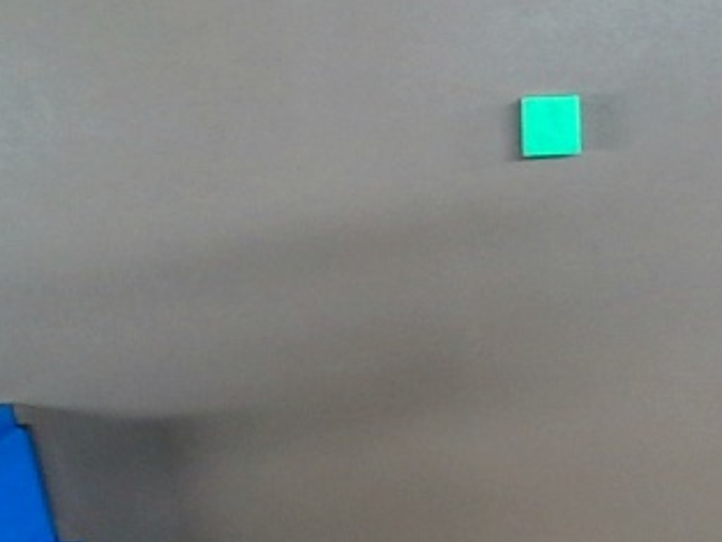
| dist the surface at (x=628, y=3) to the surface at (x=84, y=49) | 0.351 m. |
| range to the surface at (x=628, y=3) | 0.547 m. |
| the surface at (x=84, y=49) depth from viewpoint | 0.619 m. |
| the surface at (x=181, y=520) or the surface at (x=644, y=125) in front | The surface at (x=644, y=125). |
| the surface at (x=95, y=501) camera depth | 0.690 m. |
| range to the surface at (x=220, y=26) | 0.599 m. |
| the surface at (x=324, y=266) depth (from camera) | 0.619 m. |
